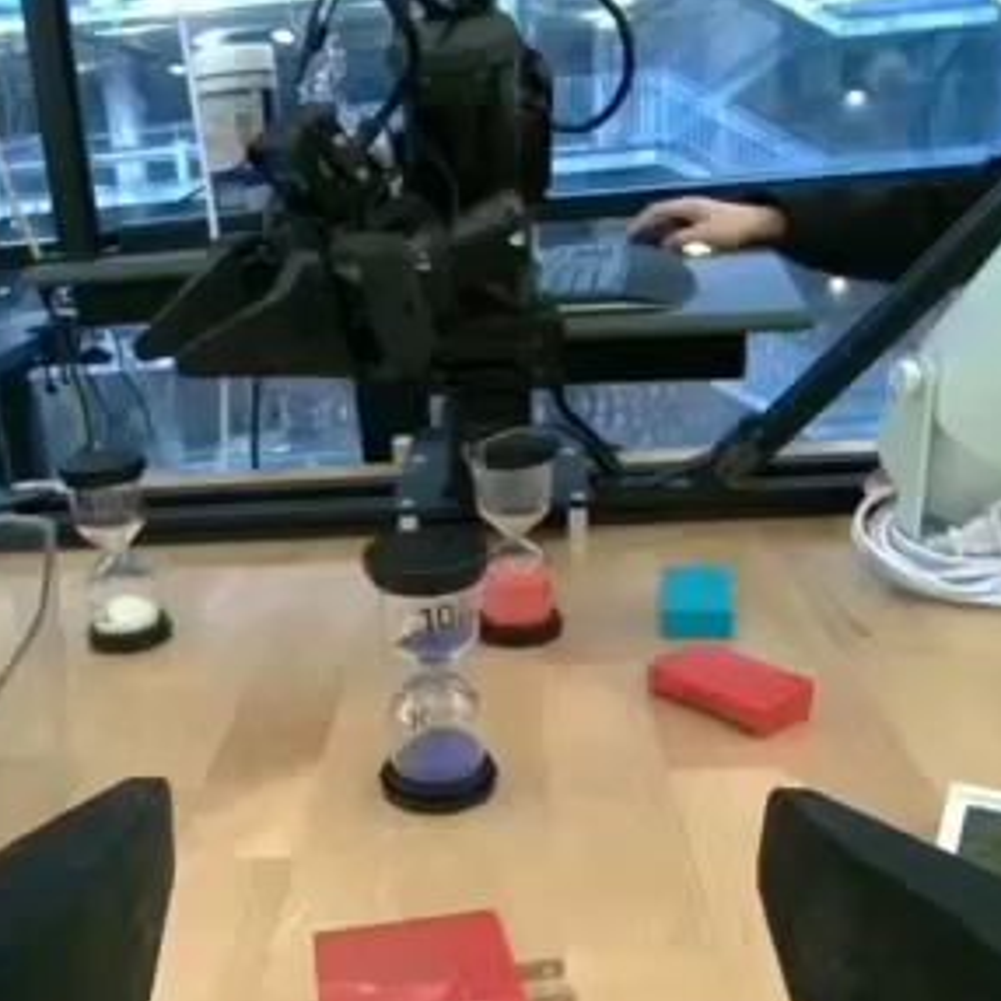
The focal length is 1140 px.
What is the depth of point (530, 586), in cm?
57.5
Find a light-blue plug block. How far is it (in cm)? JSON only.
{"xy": [691, 586], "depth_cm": 57.4}
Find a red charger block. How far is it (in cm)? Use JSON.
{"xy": [708, 677], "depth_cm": 49.2}
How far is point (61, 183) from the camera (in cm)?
120.6
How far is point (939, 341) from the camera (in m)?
0.55
